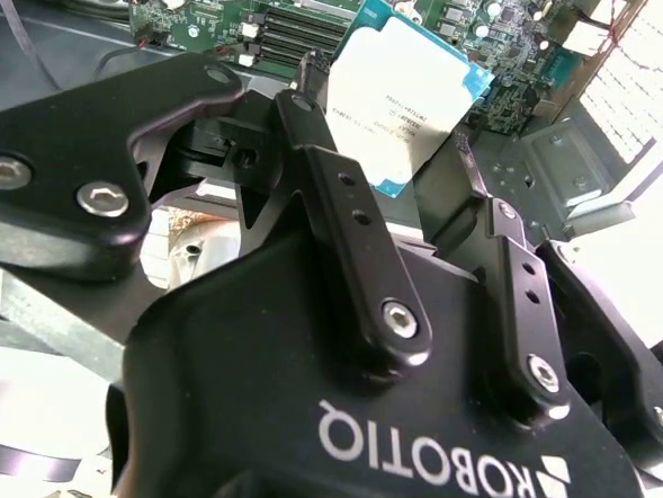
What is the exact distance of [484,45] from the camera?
30.8cm

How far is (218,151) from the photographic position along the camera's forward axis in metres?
0.099

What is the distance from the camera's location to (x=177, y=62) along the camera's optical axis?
0.305 ft

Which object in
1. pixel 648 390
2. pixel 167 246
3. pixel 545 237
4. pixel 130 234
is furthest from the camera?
pixel 167 246

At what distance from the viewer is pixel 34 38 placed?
286 mm

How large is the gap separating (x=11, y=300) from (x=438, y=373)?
61mm

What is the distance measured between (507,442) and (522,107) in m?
0.332

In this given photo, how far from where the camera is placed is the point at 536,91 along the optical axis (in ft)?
1.055

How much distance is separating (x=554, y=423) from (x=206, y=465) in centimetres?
5.3

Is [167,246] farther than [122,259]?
Yes

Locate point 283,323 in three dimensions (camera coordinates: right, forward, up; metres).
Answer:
(-0.006, 0.059, -0.010)

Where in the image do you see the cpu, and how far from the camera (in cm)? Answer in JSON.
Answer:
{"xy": [406, 87], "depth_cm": 12.6}

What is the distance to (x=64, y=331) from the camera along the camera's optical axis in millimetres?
63

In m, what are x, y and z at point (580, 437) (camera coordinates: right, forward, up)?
(0.039, 0.070, -0.030)

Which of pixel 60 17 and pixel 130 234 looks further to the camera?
pixel 60 17

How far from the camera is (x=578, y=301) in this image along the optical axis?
0.101m

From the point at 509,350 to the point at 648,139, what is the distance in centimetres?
23.3

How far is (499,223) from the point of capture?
0.104 metres
